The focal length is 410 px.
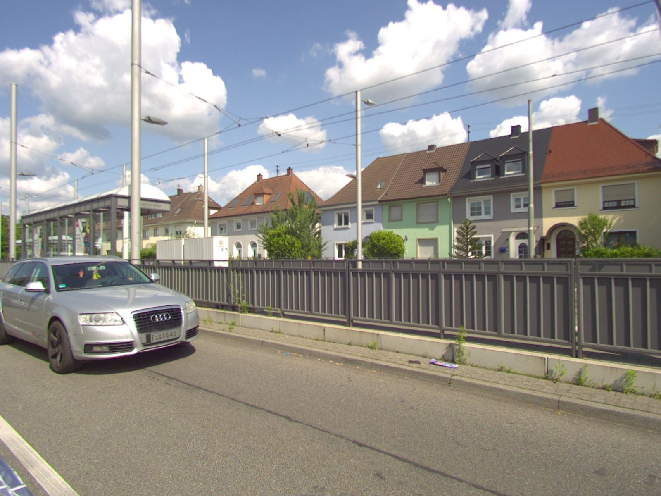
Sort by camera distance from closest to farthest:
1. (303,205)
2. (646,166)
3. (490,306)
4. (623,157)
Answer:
(490,306), (646,166), (623,157), (303,205)

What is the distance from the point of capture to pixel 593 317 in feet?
13.6

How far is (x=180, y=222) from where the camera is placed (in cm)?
5396

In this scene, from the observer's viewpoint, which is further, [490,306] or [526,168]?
[526,168]

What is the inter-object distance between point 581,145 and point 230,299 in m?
30.4

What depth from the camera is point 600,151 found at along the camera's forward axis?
28374mm

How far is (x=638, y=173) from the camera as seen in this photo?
992 inches

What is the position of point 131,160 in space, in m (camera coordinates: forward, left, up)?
(10.69, 5.30, 2.25)

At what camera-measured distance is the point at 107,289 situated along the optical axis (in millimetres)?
6149

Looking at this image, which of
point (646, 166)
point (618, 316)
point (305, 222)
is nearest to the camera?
point (618, 316)

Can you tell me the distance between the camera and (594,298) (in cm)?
418

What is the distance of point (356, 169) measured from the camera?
1903cm

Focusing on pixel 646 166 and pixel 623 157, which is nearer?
pixel 646 166

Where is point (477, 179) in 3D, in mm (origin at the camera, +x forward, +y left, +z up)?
(32232, -11275, 5105)

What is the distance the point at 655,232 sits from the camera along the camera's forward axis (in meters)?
25.1

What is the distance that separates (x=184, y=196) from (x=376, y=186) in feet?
117

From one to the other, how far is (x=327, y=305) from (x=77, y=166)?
19.4 m

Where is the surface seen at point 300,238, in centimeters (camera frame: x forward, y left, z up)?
(3650, 271, 83)

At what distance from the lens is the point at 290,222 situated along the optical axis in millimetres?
35738

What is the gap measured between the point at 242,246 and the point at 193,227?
11431mm

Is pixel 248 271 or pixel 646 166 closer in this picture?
pixel 248 271

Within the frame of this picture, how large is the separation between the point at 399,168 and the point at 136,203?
101 feet

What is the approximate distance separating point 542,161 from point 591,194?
4455 mm
